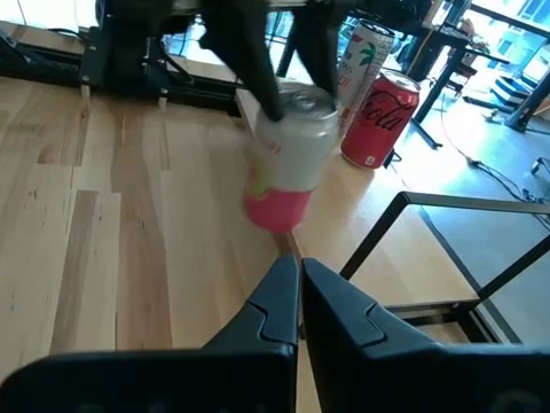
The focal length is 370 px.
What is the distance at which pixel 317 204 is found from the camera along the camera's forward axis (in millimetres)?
430

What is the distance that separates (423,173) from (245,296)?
247.4 centimetres

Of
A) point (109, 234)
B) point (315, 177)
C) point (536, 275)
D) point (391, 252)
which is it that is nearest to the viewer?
point (315, 177)

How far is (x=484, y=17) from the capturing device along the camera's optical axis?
385.1 cm

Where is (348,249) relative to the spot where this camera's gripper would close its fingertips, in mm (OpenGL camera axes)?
(67, -26, -279)

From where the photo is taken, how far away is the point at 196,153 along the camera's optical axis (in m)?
0.509

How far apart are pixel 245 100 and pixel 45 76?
0.924ft

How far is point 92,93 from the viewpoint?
1.754 ft

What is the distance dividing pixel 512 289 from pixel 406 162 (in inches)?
42.17

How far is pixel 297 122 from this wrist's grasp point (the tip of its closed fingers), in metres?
0.175

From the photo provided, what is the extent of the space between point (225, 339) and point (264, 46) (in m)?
0.223

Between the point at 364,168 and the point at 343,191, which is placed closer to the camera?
the point at 343,191

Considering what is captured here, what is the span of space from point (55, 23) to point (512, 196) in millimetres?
3025

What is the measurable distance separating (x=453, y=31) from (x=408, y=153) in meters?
0.841

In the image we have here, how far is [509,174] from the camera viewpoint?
3.038 m

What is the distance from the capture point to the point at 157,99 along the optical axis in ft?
1.878

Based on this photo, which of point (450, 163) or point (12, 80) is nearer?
point (12, 80)

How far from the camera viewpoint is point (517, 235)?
7.743 ft

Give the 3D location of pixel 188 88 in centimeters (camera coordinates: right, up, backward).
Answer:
(-13.9, 18.9, -59.9)

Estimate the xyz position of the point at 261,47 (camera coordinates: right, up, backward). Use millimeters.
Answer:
(-9, 104, -244)

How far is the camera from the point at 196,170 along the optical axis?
48.1 cm

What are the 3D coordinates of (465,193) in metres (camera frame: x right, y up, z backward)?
(1.316, 0.091, -2.568)

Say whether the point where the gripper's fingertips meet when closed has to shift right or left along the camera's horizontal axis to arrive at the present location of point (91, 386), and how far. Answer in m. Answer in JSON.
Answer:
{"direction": "left", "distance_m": 0.027}

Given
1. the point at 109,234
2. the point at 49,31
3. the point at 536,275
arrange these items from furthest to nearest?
the point at 536,275, the point at 49,31, the point at 109,234

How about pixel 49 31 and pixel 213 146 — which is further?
pixel 49 31

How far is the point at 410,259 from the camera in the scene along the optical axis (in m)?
0.407

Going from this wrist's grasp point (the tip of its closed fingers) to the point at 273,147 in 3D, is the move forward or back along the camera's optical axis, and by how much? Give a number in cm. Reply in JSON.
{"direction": "forward", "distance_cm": 16.8}
